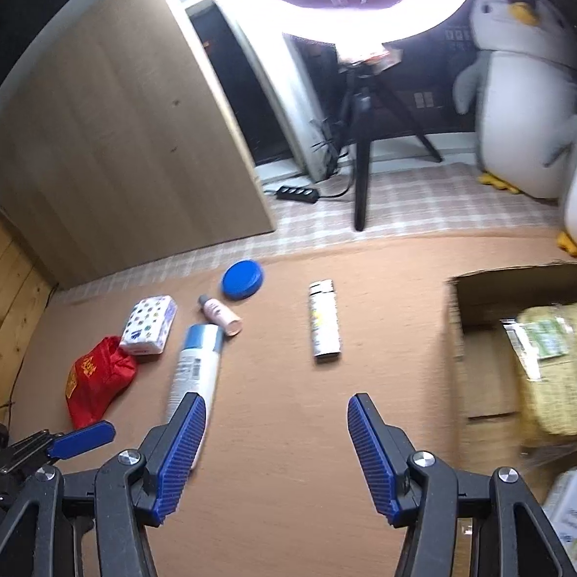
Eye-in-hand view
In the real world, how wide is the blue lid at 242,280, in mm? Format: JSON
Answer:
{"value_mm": 52}
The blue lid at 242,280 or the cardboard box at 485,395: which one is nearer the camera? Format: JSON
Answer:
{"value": "cardboard box"}
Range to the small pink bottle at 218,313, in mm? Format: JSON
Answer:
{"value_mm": 320}
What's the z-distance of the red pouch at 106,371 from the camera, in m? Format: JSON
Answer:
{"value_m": 0.316}
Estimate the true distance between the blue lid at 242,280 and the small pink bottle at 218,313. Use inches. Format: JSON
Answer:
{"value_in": 2.0}
